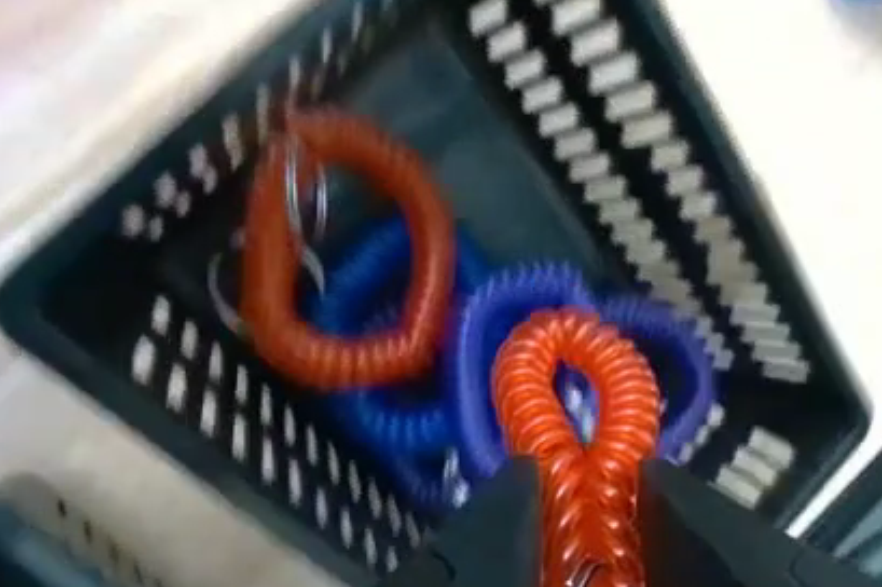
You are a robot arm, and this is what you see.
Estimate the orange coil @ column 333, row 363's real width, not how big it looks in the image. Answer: 1.7 in
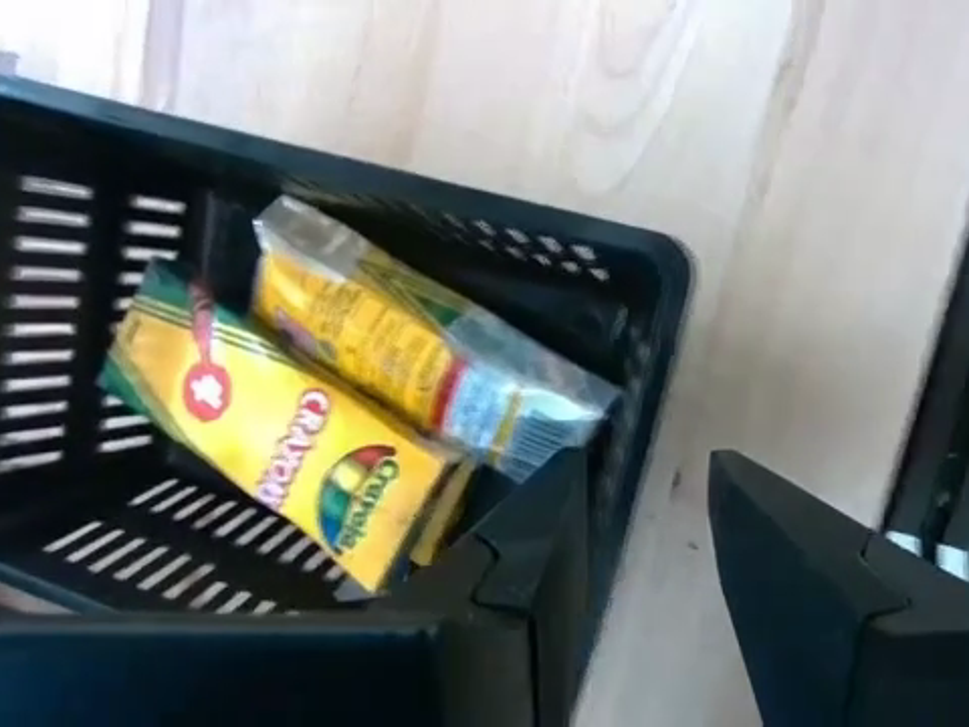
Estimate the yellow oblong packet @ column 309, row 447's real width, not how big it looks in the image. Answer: 1.3 in
